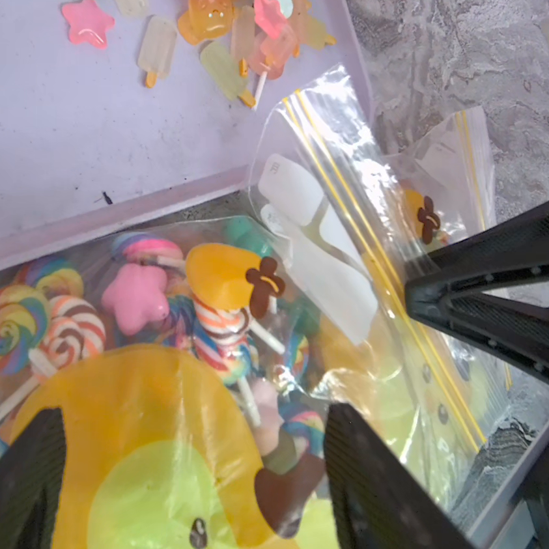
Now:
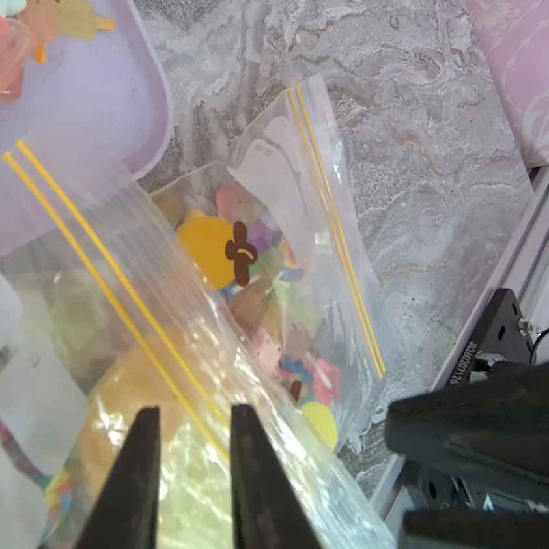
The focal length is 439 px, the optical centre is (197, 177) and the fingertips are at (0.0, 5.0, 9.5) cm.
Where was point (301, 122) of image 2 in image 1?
[466, 140]
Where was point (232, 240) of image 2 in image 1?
[422, 208]
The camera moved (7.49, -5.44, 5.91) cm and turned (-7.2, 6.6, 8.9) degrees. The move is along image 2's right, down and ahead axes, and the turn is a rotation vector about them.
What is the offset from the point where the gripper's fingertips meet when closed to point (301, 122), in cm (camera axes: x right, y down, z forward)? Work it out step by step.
In image 1: (466, 140)
Lens distortion: small
With the camera's turn undone = (466, 140) rotated by (7.2, -6.6, -8.9) degrees = (394, 51)
Shift in x = 394 - 301 = 93 px
Pixels from centre = 394 - 197 = 197 px
Depth = (focal length * move right - pixels from centre * move ahead) / shift = (439 * 7.49 - 197 * 5.91) / 93 = (3288.11 - 1164.27) / 93 = 2123.84 / 93 = 22.8 cm
Right of the camera ≈ 5.4 cm
Down from the camera ≈ -2.7 cm
Offset = (right, down, depth) - fingertips = (5.4, -2.7, 22.8) - (0.0, 5.0, 9.5) = (5.4, -7.7, 13.3) cm
Between the fingers? no
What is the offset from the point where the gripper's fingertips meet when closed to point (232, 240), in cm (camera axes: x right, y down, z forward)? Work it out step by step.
In image 1: (422, 208)
Lens distortion: small
With the camera's turn undone = (422, 208) rotated by (7.2, -6.6, -8.9) degrees = (360, 123)
Shift in x = 360 - 232 = 128 px
Pixels from centre = 360 - 197 = 163 px
Depth = (focal length * move right - pixels from centre * move ahead) / shift = (439 * 7.49 - 163 * 5.91) / 128 = (3288.11 - 963.33) / 128 = 2324.78 / 128 = 18.2 cm
Right of the camera ≈ 1.4 cm
Down from the camera ≈ 2.4 cm
Offset = (right, down, depth) - fingertips = (1.4, 2.4, 18.2) - (0.0, 5.0, 9.5) = (1.4, -2.6, 8.7) cm
Between the fingers? no
